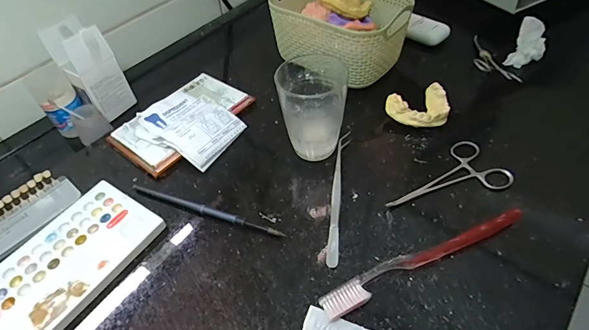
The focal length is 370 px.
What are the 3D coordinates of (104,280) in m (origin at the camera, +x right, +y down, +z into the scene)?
(-0.160, 0.098, 0.308)

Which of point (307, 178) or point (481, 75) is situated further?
point (481, 75)

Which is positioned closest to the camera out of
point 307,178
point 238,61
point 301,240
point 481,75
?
point 301,240

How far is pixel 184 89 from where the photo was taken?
468 millimetres

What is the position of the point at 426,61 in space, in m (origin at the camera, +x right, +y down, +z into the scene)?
(0.176, -0.139, 0.494)

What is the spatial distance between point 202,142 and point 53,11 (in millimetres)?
389

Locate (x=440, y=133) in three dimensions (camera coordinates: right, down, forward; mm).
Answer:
(159, -35, 404)

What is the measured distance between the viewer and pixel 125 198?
0.36 m

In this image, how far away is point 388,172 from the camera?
37.3 cm

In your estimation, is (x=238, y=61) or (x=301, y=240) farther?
(x=238, y=61)

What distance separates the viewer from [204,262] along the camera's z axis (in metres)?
0.32

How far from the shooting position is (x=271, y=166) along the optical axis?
388mm

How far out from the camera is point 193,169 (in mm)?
392

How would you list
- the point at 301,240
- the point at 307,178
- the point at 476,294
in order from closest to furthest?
the point at 476,294
the point at 301,240
the point at 307,178

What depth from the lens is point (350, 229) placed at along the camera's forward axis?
33.3 centimetres

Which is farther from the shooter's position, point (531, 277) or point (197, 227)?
point (197, 227)

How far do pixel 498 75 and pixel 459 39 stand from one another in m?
0.12

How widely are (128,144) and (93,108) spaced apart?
89mm

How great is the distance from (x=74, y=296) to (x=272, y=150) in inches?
8.82

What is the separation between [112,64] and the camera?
0.46 meters

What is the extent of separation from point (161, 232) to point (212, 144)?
0.11m

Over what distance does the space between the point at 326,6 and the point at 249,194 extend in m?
0.27

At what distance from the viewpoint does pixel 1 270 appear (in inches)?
12.50
